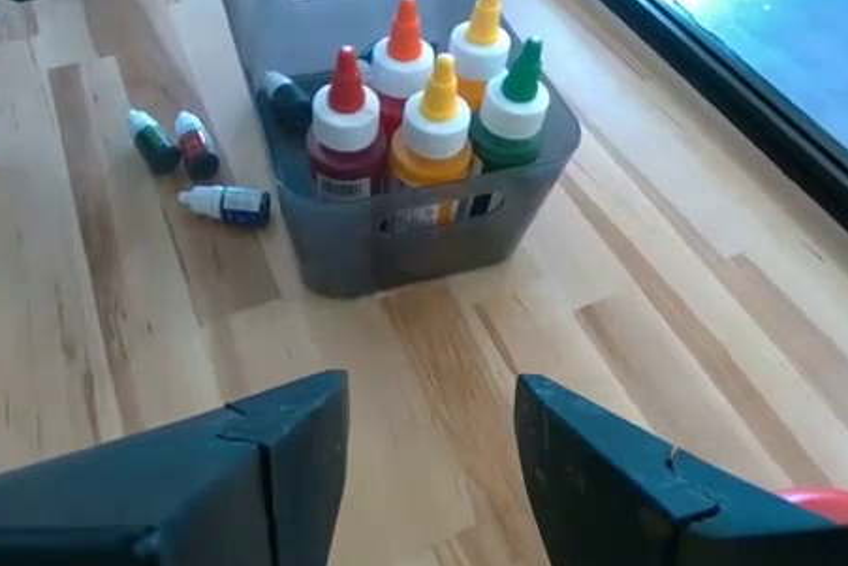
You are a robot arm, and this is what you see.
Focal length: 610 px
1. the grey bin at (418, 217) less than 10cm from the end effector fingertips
no
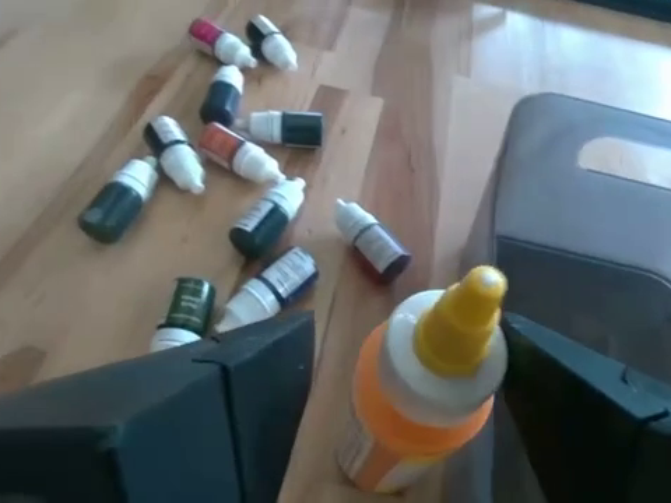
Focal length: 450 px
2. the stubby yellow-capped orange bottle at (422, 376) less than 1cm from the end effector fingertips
no
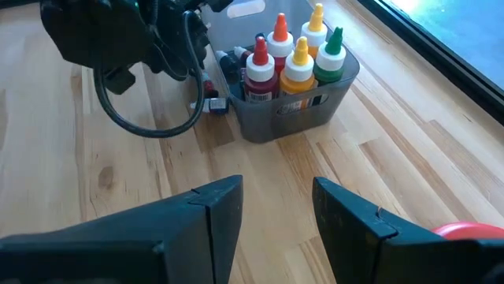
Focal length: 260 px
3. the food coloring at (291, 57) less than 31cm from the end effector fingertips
yes
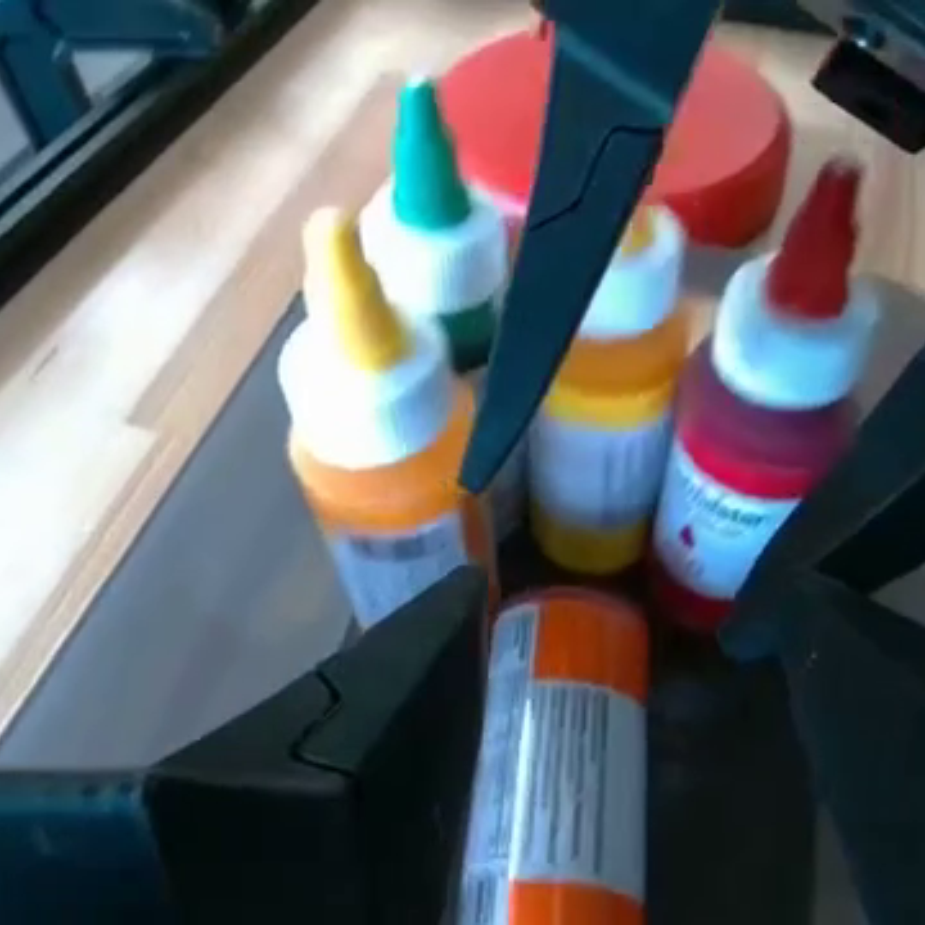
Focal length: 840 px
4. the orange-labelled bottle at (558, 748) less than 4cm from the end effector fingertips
no
